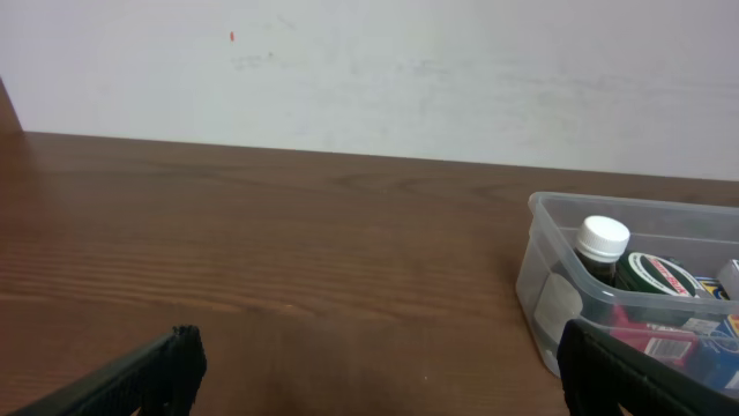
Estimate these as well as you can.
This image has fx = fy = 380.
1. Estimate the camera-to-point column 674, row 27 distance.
About 50.7 centimeters.
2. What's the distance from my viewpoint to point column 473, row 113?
About 57.3 centimeters.
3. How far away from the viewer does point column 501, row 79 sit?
About 54.5 centimeters.
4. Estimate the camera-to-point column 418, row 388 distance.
About 26.6 centimeters.
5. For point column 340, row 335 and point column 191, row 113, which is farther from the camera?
Point column 191, row 113.
